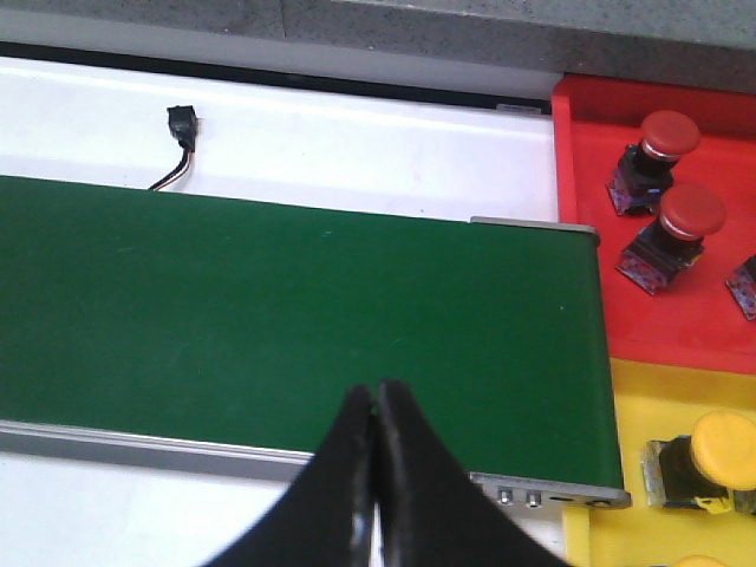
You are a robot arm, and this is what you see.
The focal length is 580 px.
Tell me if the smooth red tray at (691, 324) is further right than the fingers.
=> Yes
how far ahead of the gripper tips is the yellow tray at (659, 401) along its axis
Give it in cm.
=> 21.9 cm forward.
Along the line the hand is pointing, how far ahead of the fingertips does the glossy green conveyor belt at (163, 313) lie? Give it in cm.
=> It's 19.1 cm.
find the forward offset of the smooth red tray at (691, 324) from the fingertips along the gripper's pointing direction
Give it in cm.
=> About 26.3 cm, forward only.
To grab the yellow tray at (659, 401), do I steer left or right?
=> My answer: right.
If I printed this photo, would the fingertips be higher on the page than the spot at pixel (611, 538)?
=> Yes.
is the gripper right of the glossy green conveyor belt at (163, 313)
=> Yes
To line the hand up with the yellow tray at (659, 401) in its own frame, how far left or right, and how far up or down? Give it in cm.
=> To center the yellow tray at (659, 401) on the tool axis, the gripper moves 17.5 cm right and 13.5 cm down.
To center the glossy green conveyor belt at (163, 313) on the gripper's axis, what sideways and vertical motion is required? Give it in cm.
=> Shift 11.9 cm left and 6.3 cm down.
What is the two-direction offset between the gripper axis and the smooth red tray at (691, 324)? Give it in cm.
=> It's 21.0 cm right and 10.3 cm down in the gripper's frame.
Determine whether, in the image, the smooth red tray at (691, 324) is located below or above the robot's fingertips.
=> In the image, the smooth red tray at (691, 324) is above the robot's fingertips.
